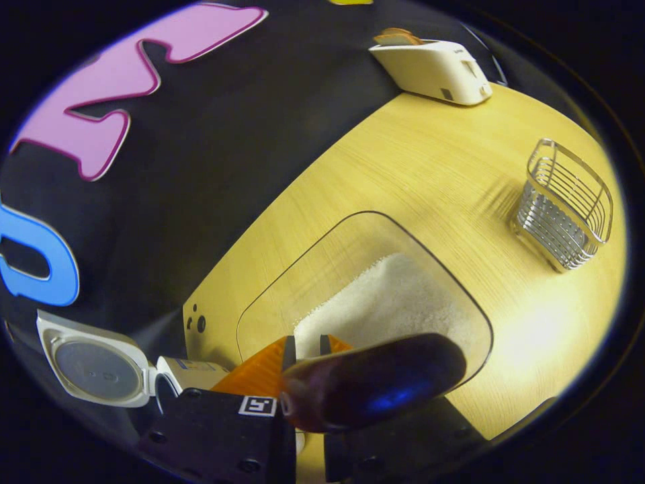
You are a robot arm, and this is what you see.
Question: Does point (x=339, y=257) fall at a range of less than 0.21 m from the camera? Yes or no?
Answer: No

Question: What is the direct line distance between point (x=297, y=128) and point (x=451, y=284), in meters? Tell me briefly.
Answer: The straight-line distance between point (x=297, y=128) and point (x=451, y=284) is 0.370 m.

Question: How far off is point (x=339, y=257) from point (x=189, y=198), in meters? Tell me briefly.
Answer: The distance separating point (x=189, y=198) and point (x=339, y=257) is roughly 0.283 m.

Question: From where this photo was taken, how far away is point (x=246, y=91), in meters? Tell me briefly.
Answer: The estimated depth of point (x=246, y=91) from the camera is 0.237 m.

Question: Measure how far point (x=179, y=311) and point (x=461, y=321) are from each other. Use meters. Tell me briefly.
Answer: The distance from point (x=179, y=311) to point (x=461, y=321) is 0.717 m.

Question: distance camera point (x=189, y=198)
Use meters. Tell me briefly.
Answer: Point (x=189, y=198) is at a depth of 0.324 m.

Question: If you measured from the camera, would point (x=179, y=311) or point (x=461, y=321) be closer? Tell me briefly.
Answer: Of point (x=179, y=311) and point (x=461, y=321), nearest the camera position is point (x=461, y=321).

